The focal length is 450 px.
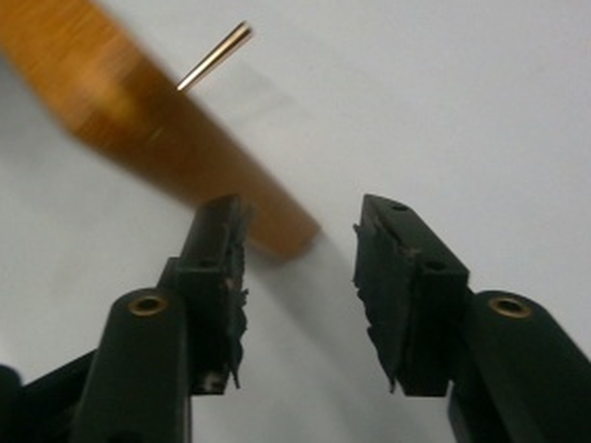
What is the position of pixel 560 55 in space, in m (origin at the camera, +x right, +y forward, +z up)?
(0.142, 0.255, 0.090)

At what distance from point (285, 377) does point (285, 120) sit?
0.397 feet

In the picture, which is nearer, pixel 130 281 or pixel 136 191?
pixel 130 281

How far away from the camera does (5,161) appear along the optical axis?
199 mm

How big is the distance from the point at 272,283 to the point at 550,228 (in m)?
0.115

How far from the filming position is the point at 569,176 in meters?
0.208

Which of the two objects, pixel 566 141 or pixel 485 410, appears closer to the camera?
pixel 485 410

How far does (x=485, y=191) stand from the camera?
20.2 centimetres

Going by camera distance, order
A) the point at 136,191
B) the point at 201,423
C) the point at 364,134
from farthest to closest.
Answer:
the point at 364,134 > the point at 136,191 > the point at 201,423

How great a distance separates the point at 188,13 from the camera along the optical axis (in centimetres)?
26.6

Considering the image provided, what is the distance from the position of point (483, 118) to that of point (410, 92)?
0.120 feet

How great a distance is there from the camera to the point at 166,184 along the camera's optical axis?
9.7cm

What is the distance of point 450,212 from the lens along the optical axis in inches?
7.68

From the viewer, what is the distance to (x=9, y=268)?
17.0 centimetres

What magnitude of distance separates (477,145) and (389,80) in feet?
0.184

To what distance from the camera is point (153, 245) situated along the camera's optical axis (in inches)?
7.07

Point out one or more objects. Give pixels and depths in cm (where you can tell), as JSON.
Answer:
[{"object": "bar", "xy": [107, 97], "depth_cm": 8.7}, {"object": "pin", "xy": [218, 55]}]

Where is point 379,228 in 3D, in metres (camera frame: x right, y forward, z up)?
(0.016, 0.087, -0.001)
